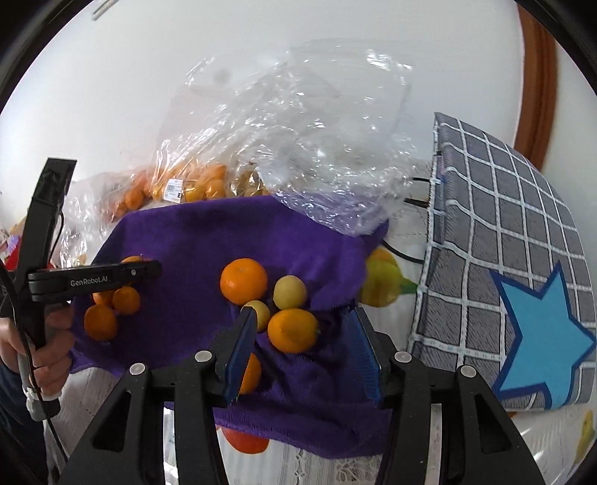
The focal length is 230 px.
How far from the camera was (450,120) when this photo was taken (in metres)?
0.22

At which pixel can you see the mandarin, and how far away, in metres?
(243, 281), 0.178 metres

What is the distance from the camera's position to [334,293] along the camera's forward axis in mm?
167

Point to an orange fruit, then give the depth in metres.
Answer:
(293,330), 0.145 metres

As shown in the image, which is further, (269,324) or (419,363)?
(269,324)

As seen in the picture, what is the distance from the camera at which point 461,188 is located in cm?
18.1

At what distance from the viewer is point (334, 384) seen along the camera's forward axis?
121mm

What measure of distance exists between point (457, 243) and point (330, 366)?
0.472 feet

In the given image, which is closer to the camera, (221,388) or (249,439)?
(221,388)

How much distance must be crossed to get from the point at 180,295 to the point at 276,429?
163 millimetres

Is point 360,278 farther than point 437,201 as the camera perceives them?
No

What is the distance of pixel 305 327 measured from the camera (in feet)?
0.48

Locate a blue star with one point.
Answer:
[543, 335]

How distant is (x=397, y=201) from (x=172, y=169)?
35.6 cm

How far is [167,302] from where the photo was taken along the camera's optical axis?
0.662 ft

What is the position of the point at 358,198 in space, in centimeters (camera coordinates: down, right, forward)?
(-5.1, 5.1, 20.3)

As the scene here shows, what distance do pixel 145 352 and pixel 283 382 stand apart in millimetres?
140

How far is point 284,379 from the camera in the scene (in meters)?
0.14

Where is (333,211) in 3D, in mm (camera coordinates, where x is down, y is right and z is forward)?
(-38, 27, 205)

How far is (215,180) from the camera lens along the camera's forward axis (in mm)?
311
